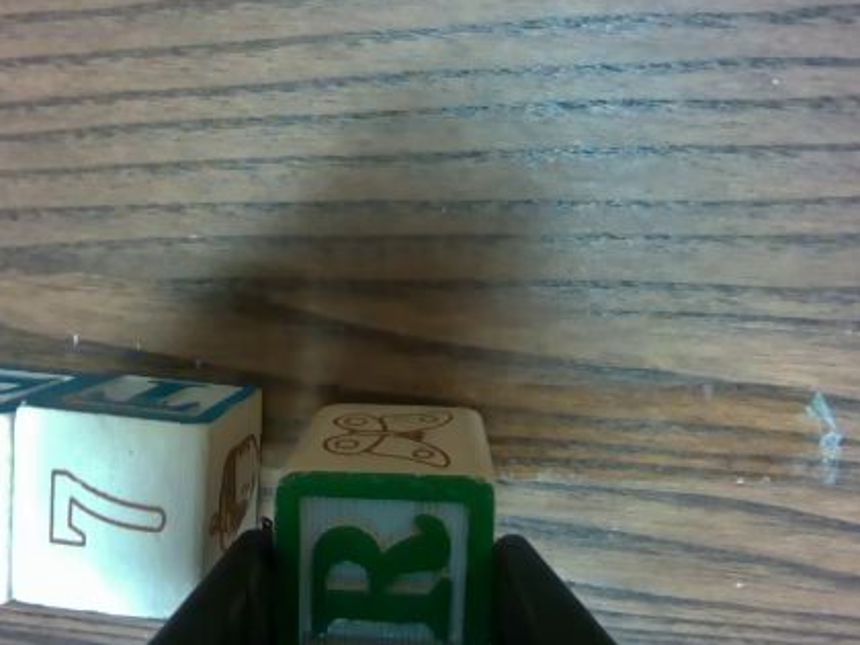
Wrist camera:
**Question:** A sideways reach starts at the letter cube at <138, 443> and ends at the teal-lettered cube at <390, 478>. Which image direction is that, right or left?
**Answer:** right

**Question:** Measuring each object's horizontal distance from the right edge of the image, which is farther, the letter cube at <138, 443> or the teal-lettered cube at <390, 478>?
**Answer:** the letter cube

